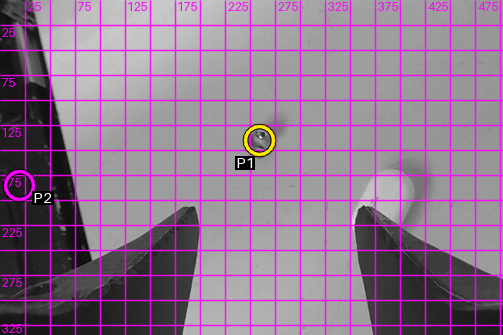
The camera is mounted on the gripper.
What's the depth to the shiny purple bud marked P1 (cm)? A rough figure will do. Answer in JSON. {"result_cm": 39}
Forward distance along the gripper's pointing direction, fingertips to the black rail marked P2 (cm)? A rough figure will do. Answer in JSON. {"result_cm": 18}
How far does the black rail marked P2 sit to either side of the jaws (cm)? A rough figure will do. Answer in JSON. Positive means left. {"left_cm": 28}
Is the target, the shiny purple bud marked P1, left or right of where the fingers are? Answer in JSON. {"result": "left"}
